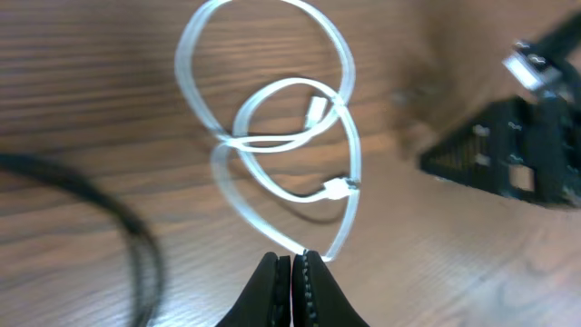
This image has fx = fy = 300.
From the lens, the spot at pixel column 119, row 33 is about 17.9 centimetres away.
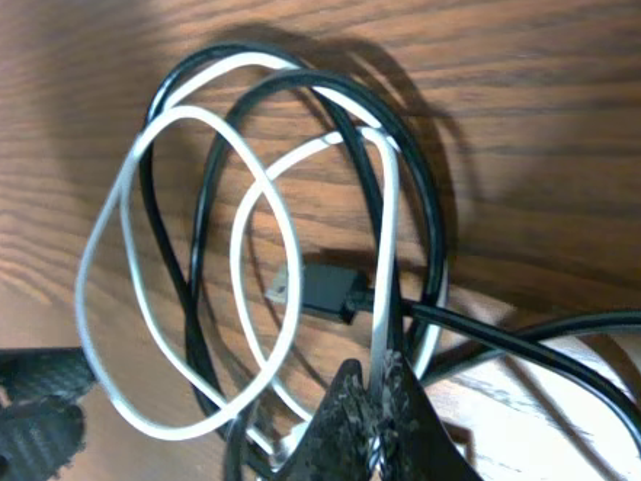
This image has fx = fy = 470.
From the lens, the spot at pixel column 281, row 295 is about 15.1 centimetres away.
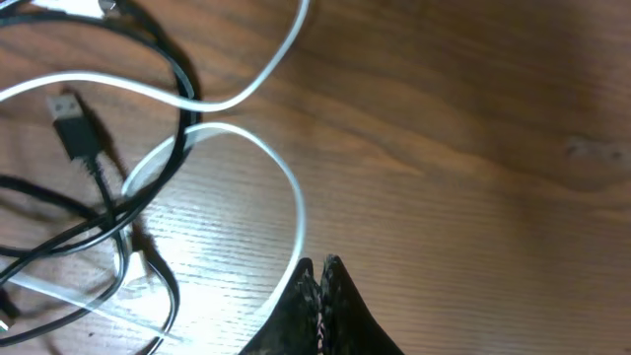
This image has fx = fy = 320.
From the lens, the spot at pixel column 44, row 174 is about 16.7 centimetres away.
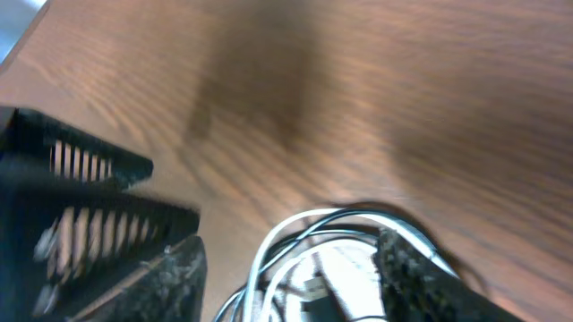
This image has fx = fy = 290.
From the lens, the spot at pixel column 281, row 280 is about 19.7 centimetres away.
